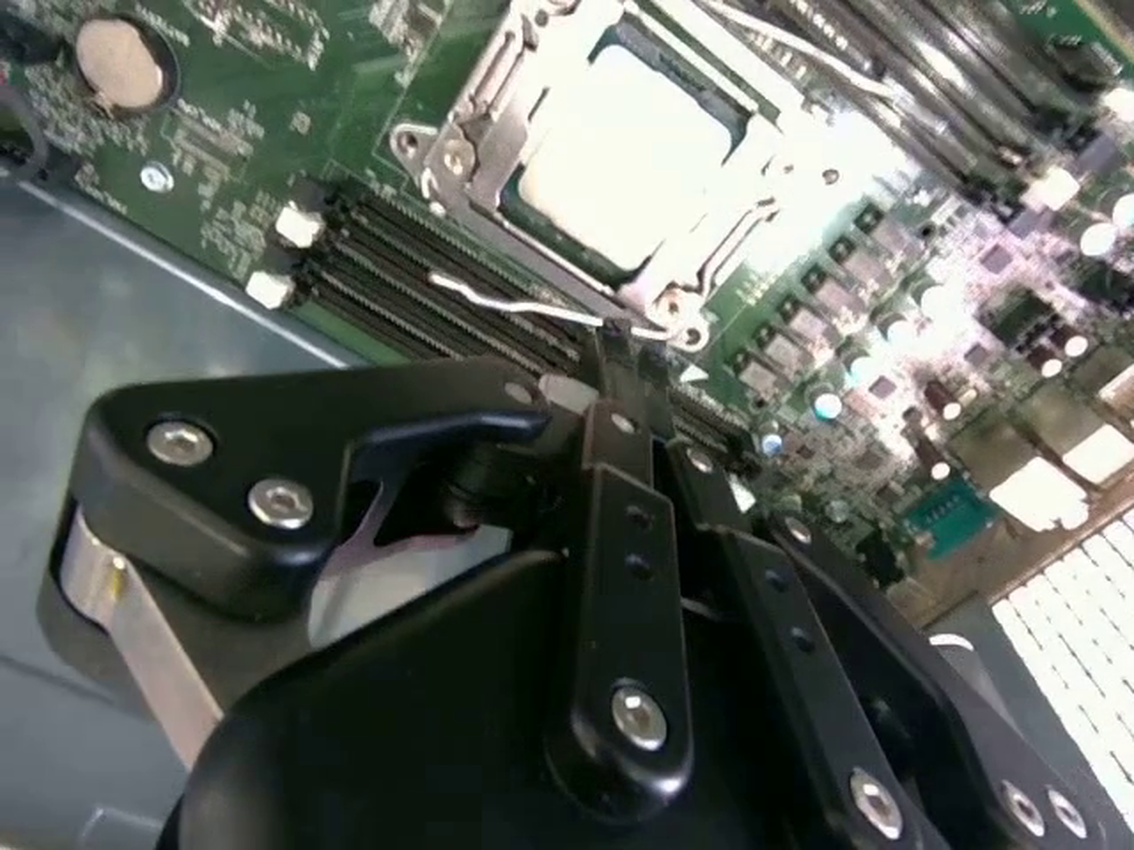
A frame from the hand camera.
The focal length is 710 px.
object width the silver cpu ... 4 cm.
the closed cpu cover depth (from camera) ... 17 cm.
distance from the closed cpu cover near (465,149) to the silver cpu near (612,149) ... 4 cm.
